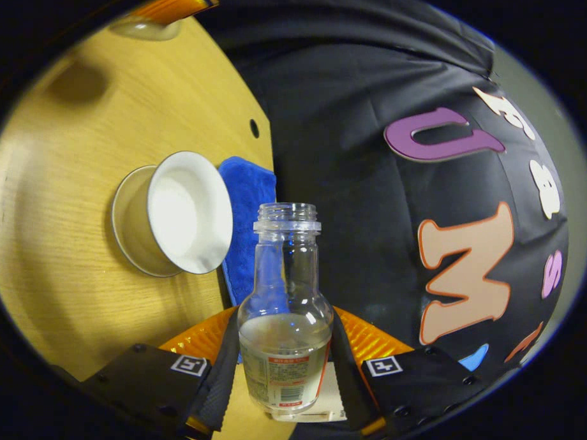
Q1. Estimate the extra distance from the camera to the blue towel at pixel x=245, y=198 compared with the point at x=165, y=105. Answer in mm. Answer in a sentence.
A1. Relative to the camera, the blue towel at pixel x=245, y=198 is deeper than the point at x=165, y=105 by 144 millimeters.

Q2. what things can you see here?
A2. there's a clear glass bottle with some liquid in it, a white cup, a blue towel, a wooden table, and colorful letters on a black cloth.

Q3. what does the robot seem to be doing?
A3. it looks like it's holding a bottle near a white cup, maybe to pour some liquid into it.

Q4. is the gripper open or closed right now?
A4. it's partly closed, with its fingers on either side of a clear bottle.

